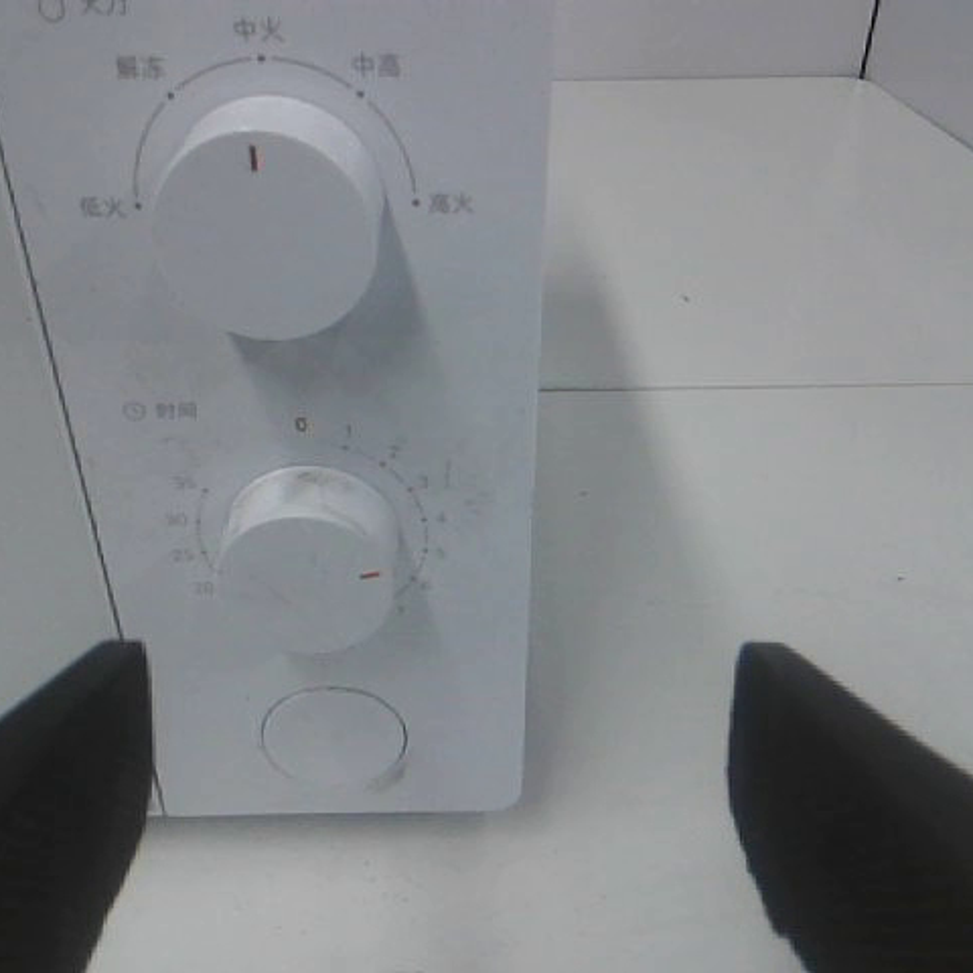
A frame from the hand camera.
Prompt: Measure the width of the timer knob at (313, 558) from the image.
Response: 35 millimetres

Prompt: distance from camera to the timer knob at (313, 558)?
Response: 199 millimetres

